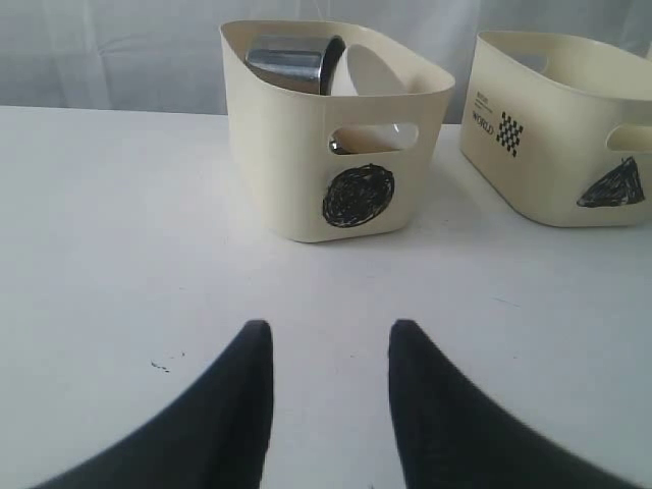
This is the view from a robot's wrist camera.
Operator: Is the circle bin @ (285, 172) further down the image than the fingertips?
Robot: No.
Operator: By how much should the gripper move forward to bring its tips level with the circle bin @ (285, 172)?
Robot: I'd say 296 millimetres.
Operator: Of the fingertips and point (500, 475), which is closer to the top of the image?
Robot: The fingertips are nearer the top of the image than point (500, 475).
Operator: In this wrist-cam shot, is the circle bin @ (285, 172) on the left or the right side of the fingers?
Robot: Left, as far as I can tell.
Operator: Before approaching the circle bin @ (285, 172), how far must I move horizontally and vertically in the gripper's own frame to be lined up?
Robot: It's 33 millimetres left and 34 millimetres down.
